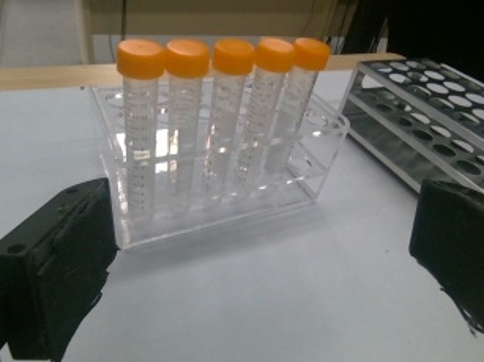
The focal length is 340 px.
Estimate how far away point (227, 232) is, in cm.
23.9
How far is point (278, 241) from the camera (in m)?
0.239
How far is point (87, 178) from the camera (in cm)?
25.7
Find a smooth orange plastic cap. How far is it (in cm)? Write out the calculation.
Pixel: (311, 51)
Endpoints: (297, 54), (328, 54)
Apparent span = 328 - 297 = 31 px
Real span ~ 1.7 cm
Depth = focal length * real span / apparent span = 340 * 1.7 / 31 = 18.6 cm
